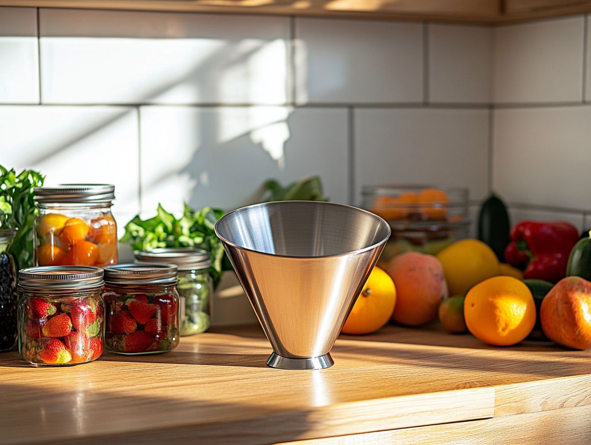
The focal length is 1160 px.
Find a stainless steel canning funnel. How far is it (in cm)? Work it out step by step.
Location: (302, 271)
Endpoints: (301, 368), (302, 201)
Size in the image = √((302 − 301)² + (368 − 201)²) = 167 px
Real size ≈ 15.7 cm
Distance from the camera = focal length × real size / size in the image = 1160 × 15.7 / 167 = 109.1 cm
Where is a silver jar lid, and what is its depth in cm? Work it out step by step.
Location: (61, 277)
Endpoints: (18, 278), (102, 277)
Size in the image = √((102 − 18)² + (278 − 277)²) = 84 px
Real size ≈ 7.9 cm
Distance from the camera = focal length × real size / size in the image = 1160 × 7.9 / 84 = 109.1 cm
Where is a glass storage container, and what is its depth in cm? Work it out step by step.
Location: (418, 216)
Endpoints: (361, 205), (469, 222)
Size in the image = √((469 − 361)² + (222 − 205)²) = 109 px
Real size ≈ 12.9 cm
Distance from the camera = focal length × real size / size in the image = 1160 × 12.9 / 109 = 137.3 cm
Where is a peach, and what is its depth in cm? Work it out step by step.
Location: (417, 287)
Endpoints: (415, 251), (418, 324)
Size in the image = √((418 − 415)² + (324 − 251)²) = 73 px
Real size ≈ 7.9 cm
Distance from the camera = focal length × real size / size in the image = 1160 × 7.9 / 73 = 125.5 cm
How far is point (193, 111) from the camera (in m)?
1.36
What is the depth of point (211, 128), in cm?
136.8
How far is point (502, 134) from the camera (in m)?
1.52
